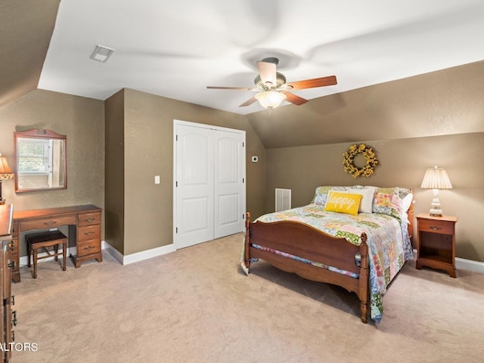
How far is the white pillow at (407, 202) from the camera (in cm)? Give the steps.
Endpoints: (411, 193), (403, 211)
Actual size ~ 29.3 cm
Apparent size = sqrt((411 - 403)**2 + (211 - 193)**2) = 20 px
Focal length ~ 250 px
Distance from the camera = focal length * actual size / apparent size = 250 * 29.3 / 20 = 366.2 cm
